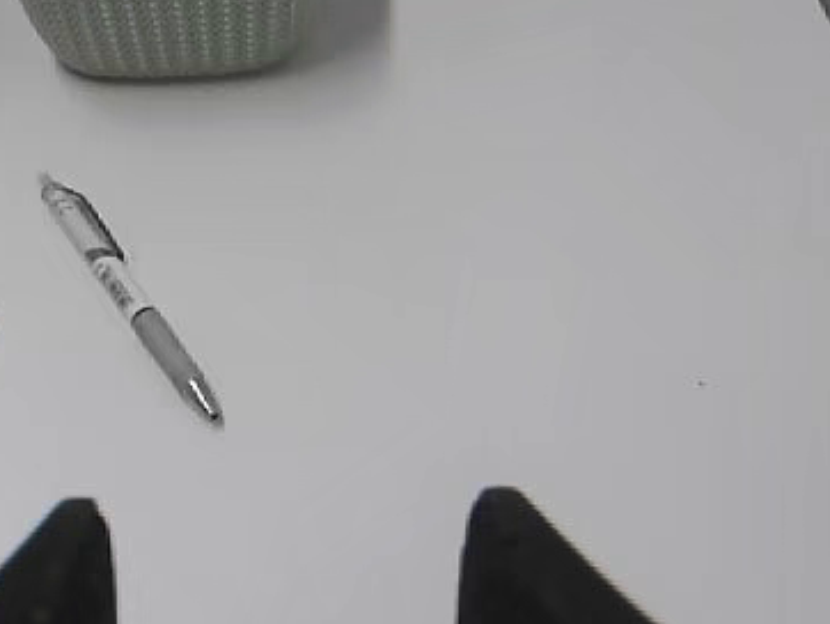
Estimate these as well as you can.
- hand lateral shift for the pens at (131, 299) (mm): 56 left
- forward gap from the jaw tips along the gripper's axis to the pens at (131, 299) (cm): 29.9
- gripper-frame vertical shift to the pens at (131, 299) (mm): 87 down
